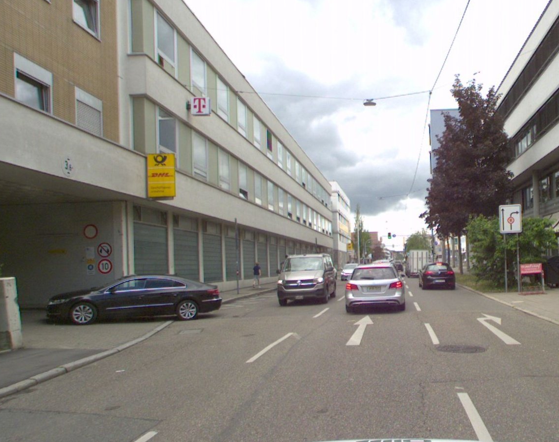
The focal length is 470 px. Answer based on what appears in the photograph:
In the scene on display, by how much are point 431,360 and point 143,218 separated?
54.9ft

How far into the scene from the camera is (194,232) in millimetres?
25956

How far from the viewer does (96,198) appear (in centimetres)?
1946

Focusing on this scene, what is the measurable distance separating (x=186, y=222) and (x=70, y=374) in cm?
1706

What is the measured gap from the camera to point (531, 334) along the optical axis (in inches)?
341

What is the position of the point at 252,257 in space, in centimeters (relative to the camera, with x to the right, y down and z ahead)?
(-163, 262, 3542)

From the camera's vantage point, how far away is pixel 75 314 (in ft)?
47.8

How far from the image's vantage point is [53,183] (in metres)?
16.2

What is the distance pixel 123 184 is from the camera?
18.2m

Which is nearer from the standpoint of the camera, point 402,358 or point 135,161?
point 402,358

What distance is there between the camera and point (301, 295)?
18177mm

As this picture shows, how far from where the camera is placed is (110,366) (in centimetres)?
862

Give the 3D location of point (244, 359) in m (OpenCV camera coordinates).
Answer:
(-0.51, 2.26, 8.01)

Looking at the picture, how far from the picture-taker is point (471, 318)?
11.2 metres

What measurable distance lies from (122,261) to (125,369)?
38.5 feet

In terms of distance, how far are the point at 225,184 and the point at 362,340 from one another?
21.0m

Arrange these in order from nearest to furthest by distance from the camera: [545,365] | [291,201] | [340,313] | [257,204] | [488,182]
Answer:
[545,365], [340,313], [488,182], [257,204], [291,201]

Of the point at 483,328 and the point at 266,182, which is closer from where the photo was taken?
the point at 483,328

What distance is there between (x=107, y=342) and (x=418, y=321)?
703cm

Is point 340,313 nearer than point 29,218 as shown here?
Yes

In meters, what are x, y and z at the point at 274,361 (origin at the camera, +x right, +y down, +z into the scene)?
(-0.03, 2.17, 7.47)

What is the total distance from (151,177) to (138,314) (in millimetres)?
6268

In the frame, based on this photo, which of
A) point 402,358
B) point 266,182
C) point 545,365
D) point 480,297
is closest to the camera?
point 545,365
